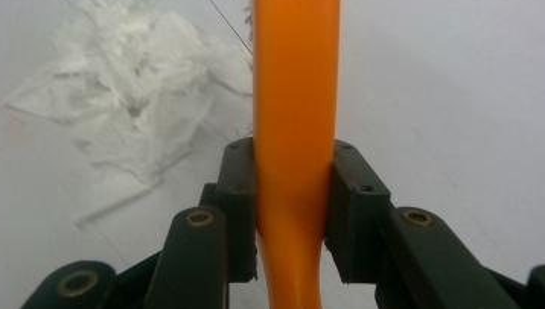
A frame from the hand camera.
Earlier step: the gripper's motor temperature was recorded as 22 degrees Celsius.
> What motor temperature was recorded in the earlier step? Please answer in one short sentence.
The recorded motor temperature was 22 degrees Celsius.
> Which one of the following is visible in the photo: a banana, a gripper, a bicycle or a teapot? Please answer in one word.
Gripper
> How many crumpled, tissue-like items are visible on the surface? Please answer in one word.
One
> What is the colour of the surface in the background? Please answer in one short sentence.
The surface in the background is white.
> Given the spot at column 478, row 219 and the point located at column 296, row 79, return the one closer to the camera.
the point located at column 296, row 79
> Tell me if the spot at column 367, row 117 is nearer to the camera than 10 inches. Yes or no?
yes
